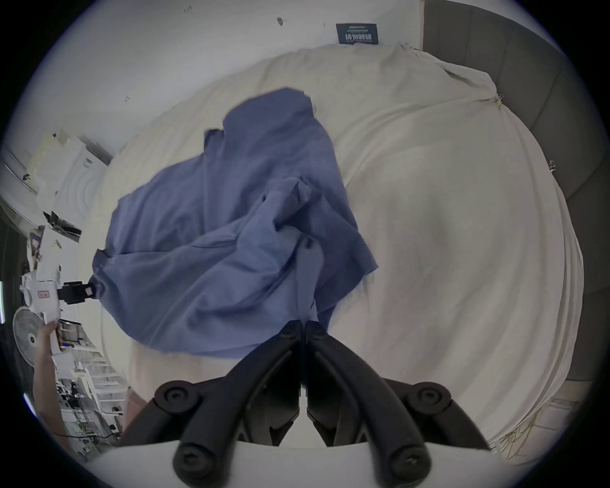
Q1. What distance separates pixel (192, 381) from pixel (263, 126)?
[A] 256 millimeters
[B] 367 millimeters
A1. B

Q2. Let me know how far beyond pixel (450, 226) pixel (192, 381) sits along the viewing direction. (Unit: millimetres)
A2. 22 millimeters.

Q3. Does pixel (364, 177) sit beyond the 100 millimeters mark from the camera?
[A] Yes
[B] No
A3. A

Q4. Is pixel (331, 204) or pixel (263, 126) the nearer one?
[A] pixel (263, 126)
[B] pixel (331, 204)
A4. B

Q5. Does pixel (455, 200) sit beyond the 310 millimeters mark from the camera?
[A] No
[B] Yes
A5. A

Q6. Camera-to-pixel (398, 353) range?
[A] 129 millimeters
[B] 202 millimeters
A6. A

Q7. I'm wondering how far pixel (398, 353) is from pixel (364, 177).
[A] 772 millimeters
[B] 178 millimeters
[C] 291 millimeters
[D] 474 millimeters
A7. B

